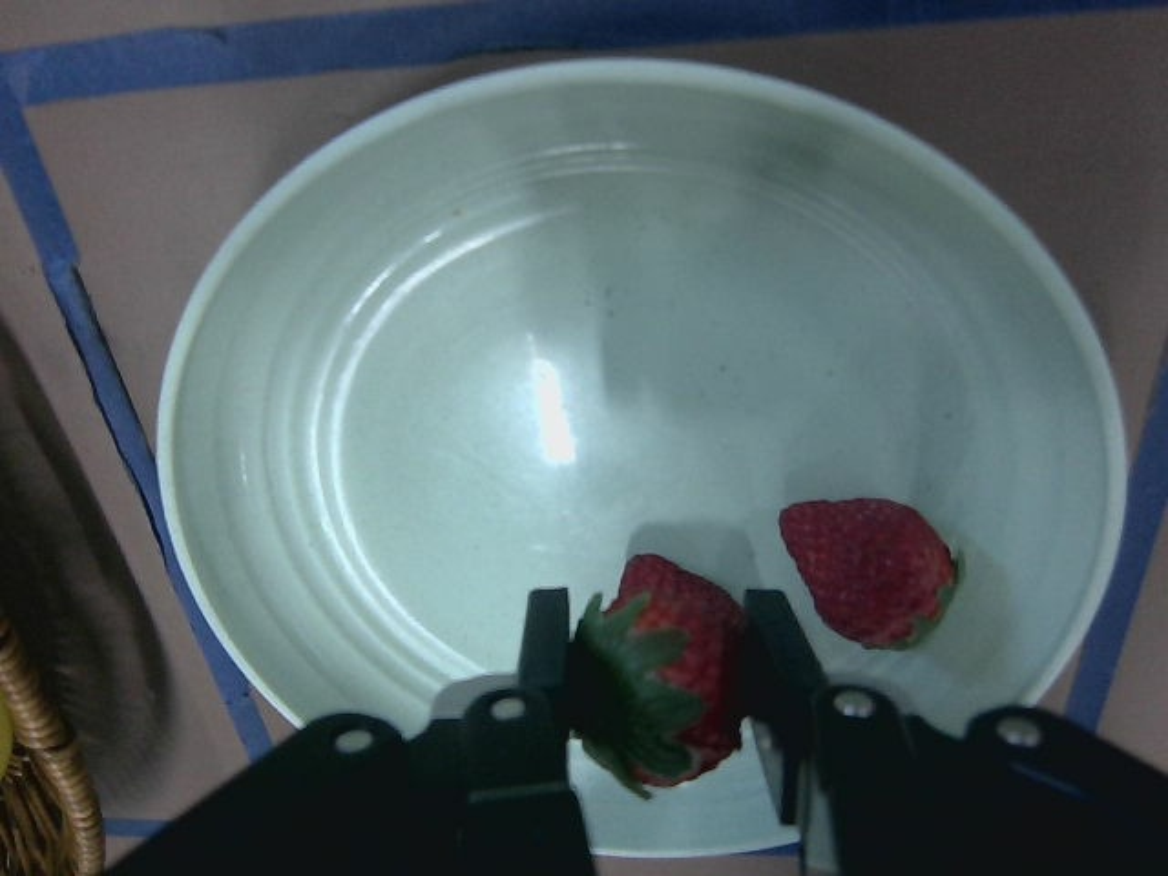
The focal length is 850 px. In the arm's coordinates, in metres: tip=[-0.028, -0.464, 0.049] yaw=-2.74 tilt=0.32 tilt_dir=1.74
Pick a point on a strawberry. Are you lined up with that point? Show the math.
Strawberry: pixel (672, 679)
Going straight down, the gripper lands at: (660, 641)
Offset right in the picture ≈ 0.003 m
Offset up in the picture ≈ 0.016 m, ignoring height (the point only appears below the landing spot because of the viewpoint)
Picture right, in the arm's axes = (cos(yaw), sin(yaw)) = (cos(-2.74), sin(-2.74)) = (-0.920, -0.391)
Picture up, in the arm's axes = (-sin(yaw), cos(yaw)) = (0.391, -0.920)
Move = offset right × picture right + offset up × picture up = 0.003 × (-0.920, -0.391) + 0.016 × (0.391, -0.920) = (0.003, -0.016) m
Target = tip + move = (-0.028, -0.464) + (0.003, -0.016) = (-0.025, -0.480) m
Distance to move = √(0.003² + (-0.016)²) = 0.016 m
Lined up (within 0.02 m)? 0.016 < 0.02, so yes
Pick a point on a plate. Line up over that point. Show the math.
Plate: pixel (364, 457)
Going straight down, the gripper lands at: (660, 641)
Offset right in the picture ≈ -0.068 m
Offset up in the picture ≈ 0.013 m
Picture right, in the arm's axes = (cos(yaw), sin(yaw)) = (cos(-2.74), sin(-2.74)) = (-0.920, -0.391)
Picture up, in the arm's axes = (-sin(yaw), cos(yaw)) = (0.391, -0.920)
Move = offset right × picture right + offset up × picture up = -0.068 × (-0.920, -0.391) + 0.013 × (0.391, -0.920) = (0.068, 0.015) m
Target = tip + move = (-0.028, -0.464) + (0.068, 0.015) = (0.040, -0.449) m
Distance to move = √(0.068² + 0.015²) = 0.070 m
Lined up already (within 0.02 m)? 0.070 ≥ 0.02, so no
